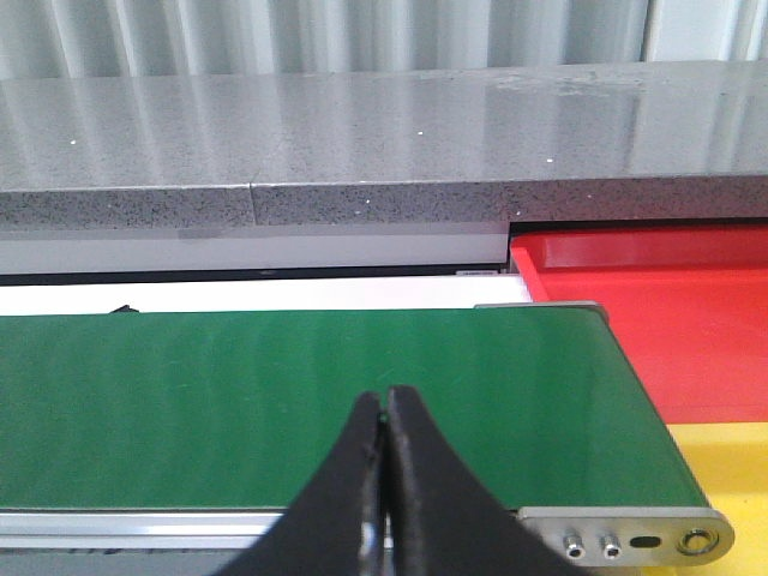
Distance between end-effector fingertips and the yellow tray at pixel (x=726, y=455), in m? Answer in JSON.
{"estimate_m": 0.270}
